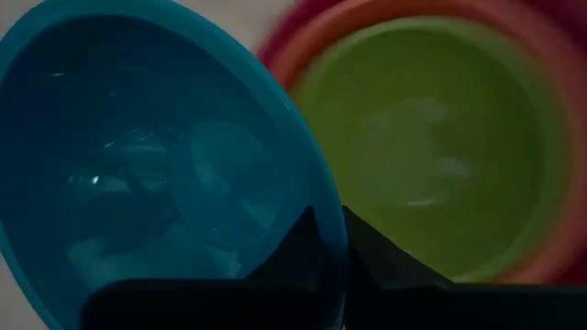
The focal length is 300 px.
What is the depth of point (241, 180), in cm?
13.4
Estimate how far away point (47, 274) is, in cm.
12.7
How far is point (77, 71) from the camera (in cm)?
11.8
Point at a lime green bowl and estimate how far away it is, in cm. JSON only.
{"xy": [431, 111], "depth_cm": 22.7}
